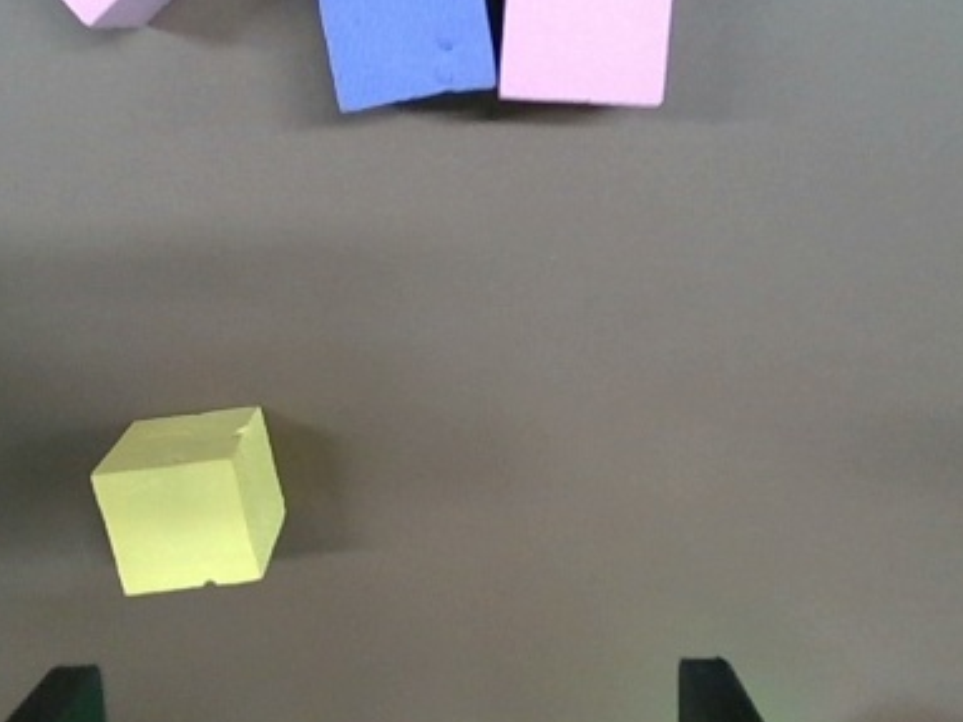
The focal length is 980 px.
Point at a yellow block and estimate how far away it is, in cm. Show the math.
Location: (187, 486)
Opposite edges: (101, 513), (280, 490)
Span in the image = √((280 - 101)² + (513 - 490)²) = 180 px
True span ≈ 8.0 cm
Distance from the camera = focal length · true span / span in the image = 980 · 8.0 / 180 = 43.6 cm
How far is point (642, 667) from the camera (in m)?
0.490
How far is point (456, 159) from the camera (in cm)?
42.0
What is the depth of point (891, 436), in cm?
44.6
